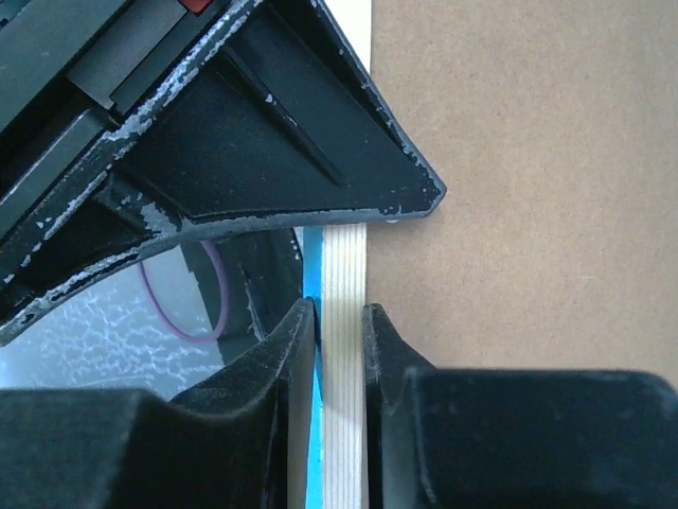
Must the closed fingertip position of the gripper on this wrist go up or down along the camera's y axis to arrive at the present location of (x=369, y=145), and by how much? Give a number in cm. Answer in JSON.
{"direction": "up", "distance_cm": 4.9}

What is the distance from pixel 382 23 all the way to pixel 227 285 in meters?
0.343

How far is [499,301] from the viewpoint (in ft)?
0.602

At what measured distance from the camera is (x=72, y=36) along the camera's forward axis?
8.4 cm

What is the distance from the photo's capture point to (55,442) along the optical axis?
3.2 centimetres

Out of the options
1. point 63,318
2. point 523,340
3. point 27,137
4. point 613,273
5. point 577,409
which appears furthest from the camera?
point 63,318

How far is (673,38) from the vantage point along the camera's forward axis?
0.693 feet

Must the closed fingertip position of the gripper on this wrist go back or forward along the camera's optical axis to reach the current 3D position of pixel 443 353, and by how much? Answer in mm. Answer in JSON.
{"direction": "forward", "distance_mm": 23}

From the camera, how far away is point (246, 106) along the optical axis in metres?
0.113

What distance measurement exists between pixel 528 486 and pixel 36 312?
100 mm

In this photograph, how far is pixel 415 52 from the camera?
0.516ft

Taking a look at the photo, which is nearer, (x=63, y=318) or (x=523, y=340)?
(x=523, y=340)

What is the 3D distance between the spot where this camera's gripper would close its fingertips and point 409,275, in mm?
28

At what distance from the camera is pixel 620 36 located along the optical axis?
7.73 inches

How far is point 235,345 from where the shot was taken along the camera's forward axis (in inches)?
18.03

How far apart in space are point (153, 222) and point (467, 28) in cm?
13.1

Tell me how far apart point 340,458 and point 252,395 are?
8.3cm

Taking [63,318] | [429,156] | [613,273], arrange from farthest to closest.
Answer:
[63,318] → [613,273] → [429,156]

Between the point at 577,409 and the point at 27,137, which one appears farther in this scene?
the point at 27,137

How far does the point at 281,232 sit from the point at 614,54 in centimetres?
29.8

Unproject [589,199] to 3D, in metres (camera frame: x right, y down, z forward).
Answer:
(0.112, -0.025, 0.200)

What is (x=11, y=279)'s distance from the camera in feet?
0.308

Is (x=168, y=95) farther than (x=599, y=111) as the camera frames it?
No

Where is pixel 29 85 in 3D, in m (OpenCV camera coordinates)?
(-0.055, -0.030, 0.083)

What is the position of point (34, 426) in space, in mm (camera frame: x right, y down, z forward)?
(-21, 12, 33)

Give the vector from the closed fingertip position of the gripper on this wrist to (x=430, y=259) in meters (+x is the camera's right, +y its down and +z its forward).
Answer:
(0.032, -0.016, 0.015)

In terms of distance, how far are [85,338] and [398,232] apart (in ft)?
1.692
